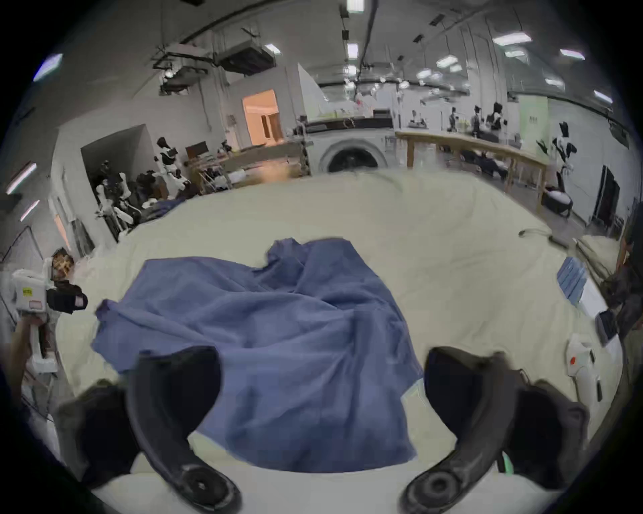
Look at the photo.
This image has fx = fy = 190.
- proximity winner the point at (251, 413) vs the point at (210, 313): the point at (251, 413)
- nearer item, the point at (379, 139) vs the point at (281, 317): the point at (281, 317)
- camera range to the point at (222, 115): 4104 mm
